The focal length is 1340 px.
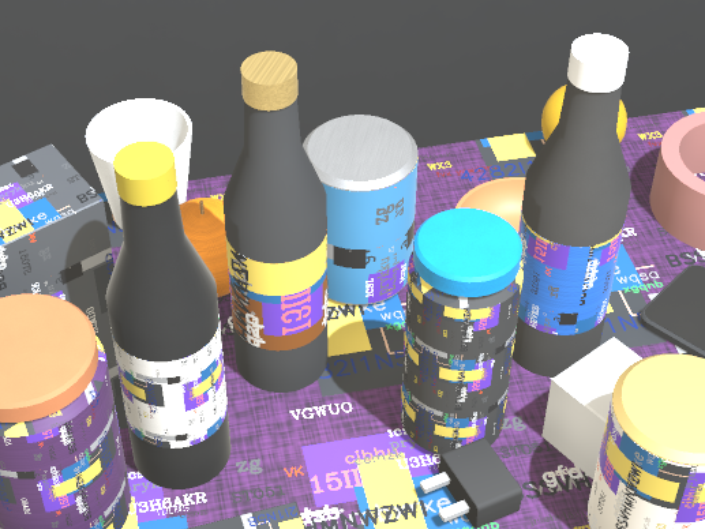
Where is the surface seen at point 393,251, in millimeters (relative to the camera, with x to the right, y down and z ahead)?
(26, -8, 874)

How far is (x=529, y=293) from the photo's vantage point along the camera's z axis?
32.34 inches

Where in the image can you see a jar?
[37,427]

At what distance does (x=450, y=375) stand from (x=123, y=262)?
0.644 feet

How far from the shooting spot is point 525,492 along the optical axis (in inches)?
31.39

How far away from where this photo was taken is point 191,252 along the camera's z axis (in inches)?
27.45

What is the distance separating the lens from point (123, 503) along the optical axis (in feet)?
2.497

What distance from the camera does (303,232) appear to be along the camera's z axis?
2.489 feet

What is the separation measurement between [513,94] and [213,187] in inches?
17.62

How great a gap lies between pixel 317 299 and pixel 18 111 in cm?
52.5

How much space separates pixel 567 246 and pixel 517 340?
98 mm

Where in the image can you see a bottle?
[276,236]

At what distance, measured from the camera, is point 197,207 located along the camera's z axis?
879 mm

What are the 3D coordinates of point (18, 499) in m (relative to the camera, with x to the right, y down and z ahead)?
(-0.177, 0.125, 0.703)

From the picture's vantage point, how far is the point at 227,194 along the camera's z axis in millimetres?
765

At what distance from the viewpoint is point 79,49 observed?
3.890ft
